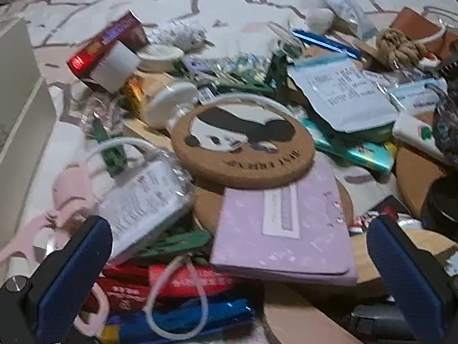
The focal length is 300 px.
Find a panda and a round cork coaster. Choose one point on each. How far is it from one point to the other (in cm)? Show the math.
Panda: at (224, 127), depth ≈ 21.1 cm
Round cork coaster: at (246, 145), depth ≈ 19.7 cm
Difference in the image plane ≈ 1.9 cm
Depth difference = 21.1 − 19.7 = 1.4 cm
Distance = √(difference in the image plane² + depth difference²) = √(1.9² + 1.4²) = 2.4 cm
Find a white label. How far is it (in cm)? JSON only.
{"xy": [282, 219], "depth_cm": 14.9}
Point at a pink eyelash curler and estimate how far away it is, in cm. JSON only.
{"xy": [73, 199], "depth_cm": 17.3}
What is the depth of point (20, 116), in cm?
21.3
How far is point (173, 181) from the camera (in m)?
0.18
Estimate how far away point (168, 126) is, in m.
0.24
